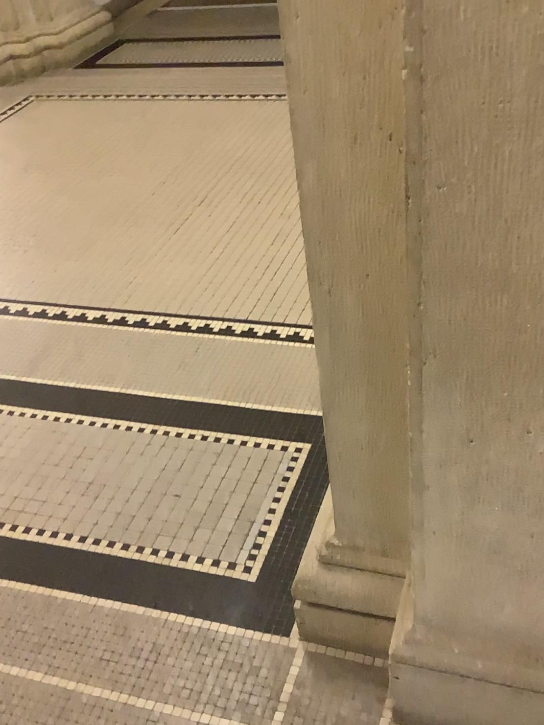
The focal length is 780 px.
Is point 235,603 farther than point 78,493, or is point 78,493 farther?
point 78,493

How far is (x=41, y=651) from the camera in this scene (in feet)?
5.60

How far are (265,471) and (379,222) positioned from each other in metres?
1.09

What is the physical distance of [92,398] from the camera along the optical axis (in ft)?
7.97

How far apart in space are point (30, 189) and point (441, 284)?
3.36 meters

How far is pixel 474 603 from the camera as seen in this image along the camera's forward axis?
1247 mm

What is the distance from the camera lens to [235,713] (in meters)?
1.53

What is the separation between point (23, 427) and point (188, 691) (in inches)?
42.3

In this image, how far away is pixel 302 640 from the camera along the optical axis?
1610 mm

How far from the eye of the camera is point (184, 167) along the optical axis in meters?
3.85

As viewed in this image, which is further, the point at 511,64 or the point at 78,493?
the point at 78,493

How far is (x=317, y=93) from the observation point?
1005mm

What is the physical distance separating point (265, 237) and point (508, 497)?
7.24 ft

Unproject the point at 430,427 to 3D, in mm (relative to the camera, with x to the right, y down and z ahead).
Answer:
(216, 89, 1054)

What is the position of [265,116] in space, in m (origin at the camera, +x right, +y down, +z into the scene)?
(-0.04, -1.36, 4.35)

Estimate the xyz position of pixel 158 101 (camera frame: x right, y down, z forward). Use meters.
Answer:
(-0.69, -1.59, 4.82)

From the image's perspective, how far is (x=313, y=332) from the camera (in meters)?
1.28

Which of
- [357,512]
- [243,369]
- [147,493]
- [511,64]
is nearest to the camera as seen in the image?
[511,64]

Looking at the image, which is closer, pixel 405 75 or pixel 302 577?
pixel 405 75

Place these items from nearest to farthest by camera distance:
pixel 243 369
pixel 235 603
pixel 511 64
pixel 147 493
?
pixel 511 64 → pixel 235 603 → pixel 147 493 → pixel 243 369

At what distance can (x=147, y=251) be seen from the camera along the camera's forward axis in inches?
125

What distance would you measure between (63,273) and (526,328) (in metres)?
2.49

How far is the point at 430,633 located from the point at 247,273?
1.83 metres
